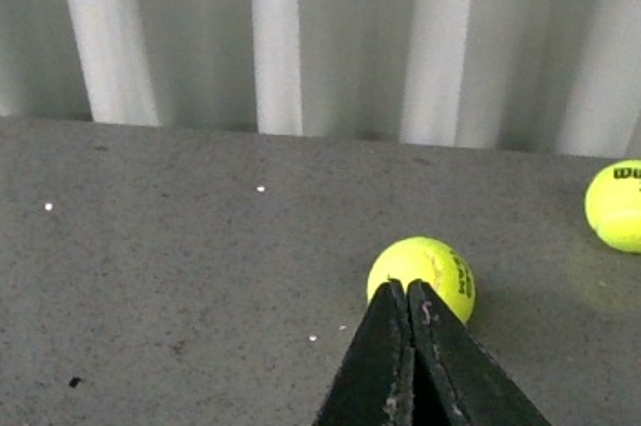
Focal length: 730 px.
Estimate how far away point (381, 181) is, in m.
0.619
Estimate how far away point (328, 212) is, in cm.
58.0
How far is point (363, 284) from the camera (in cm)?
51.2
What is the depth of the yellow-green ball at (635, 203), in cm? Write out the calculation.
True size: about 6.7 cm
Endpoints: (635, 161), (635, 252)
Size in the image = 252 - 161 = 91 px
Distance from the camera = focal length * true size / size in the image = 730 * 6.7 / 91 = 53.7 cm
